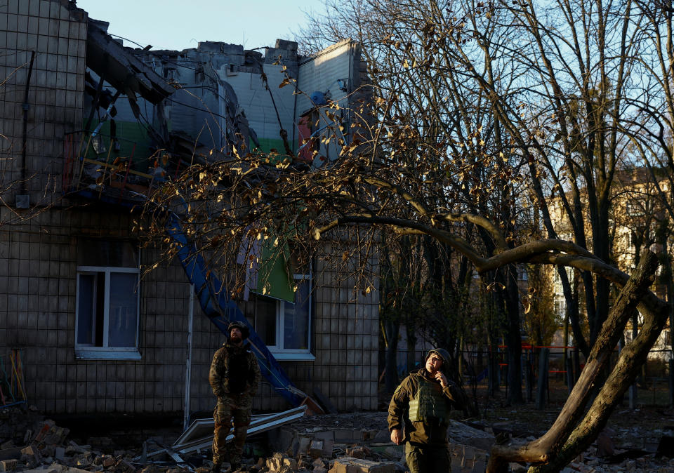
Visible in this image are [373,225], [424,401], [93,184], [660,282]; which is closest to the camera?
[424,401]

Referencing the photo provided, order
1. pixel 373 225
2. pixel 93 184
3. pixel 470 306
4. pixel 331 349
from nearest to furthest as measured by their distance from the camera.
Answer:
1. pixel 373 225
2. pixel 93 184
3. pixel 331 349
4. pixel 470 306

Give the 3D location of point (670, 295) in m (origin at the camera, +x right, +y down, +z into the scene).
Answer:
(10.46, 1.86, 24.47)

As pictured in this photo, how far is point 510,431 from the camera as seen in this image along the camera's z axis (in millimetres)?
13953

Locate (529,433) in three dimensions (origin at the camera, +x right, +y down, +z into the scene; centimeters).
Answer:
(341, 350, 1386)

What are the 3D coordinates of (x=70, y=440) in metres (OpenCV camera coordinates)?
(-3.94, 3.02, 11.54)

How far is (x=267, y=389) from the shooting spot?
1323 centimetres

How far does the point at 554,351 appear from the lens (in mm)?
57188

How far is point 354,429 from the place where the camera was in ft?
37.6

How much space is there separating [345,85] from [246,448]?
6.89 meters

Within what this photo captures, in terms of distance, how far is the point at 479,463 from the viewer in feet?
32.7

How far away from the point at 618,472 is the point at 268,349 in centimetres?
589

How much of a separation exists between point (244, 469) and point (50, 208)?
5.12 m

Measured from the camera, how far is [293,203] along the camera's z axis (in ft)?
25.6

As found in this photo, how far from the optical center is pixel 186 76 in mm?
15500

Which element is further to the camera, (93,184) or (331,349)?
(331,349)

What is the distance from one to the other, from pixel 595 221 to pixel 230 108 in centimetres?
820

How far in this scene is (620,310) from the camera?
677 cm

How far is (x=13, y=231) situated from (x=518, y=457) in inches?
334

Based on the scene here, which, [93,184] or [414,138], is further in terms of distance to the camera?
[93,184]

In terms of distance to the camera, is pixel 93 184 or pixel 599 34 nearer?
pixel 93 184

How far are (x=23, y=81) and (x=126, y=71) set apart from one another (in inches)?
62.5

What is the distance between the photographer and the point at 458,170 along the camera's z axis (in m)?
9.36
